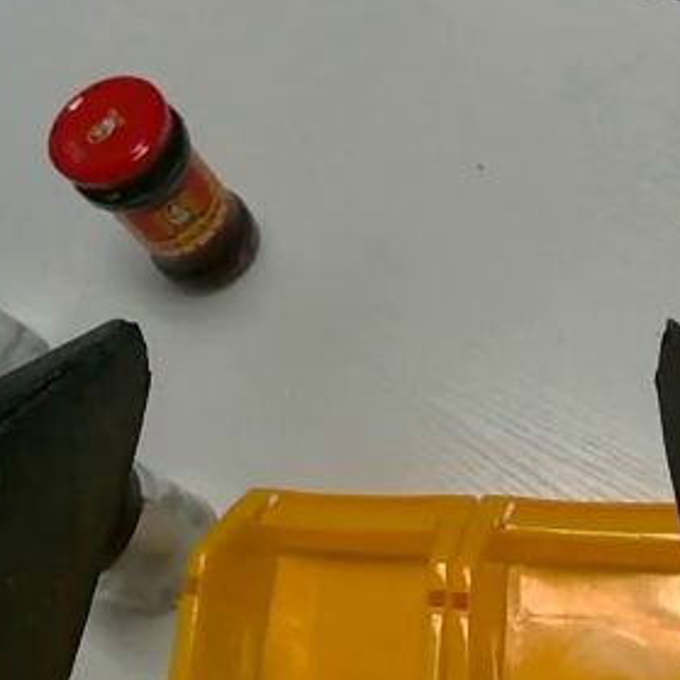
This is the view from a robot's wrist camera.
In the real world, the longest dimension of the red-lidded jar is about 14.3 centimetres.
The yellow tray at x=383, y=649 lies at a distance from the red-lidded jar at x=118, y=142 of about 28.5 centimetres.
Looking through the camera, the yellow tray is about 46.2 centimetres away.
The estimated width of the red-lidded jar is 5.3 centimetres.
